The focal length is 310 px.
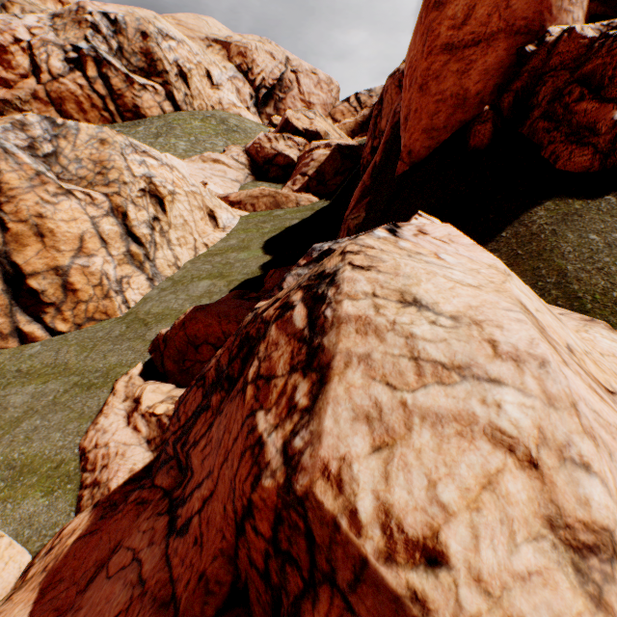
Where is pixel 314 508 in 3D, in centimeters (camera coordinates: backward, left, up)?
(-165, -3, -107)

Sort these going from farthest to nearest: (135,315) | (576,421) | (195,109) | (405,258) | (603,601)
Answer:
(195,109) → (135,315) → (405,258) → (576,421) → (603,601)

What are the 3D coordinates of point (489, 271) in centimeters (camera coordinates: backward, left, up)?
(-271, -159, 33)

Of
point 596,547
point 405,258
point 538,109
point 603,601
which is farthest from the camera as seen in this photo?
point 538,109

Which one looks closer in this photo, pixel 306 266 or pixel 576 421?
pixel 576 421

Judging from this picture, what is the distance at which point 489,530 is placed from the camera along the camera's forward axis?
143 centimetres

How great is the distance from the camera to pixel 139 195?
1420 cm

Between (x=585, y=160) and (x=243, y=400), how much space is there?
6.95 meters

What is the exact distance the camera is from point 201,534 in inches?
96.3

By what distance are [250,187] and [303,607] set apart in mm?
31176

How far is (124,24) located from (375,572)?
64.7 meters

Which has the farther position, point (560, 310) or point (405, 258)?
point (560, 310)

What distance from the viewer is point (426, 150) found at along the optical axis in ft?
27.9

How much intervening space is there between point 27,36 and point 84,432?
58027mm

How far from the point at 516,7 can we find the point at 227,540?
34.2 feet

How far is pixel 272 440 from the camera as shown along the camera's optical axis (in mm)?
2037

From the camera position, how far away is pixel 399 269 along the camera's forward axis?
8.41ft

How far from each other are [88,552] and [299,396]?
16.3 feet

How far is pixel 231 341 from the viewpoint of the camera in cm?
372

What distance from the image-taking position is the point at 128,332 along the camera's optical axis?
11.3m

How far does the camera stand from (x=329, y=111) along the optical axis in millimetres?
75062

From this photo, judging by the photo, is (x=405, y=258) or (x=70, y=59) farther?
(x=70, y=59)

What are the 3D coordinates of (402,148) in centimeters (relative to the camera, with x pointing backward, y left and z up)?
(-915, -279, 473)
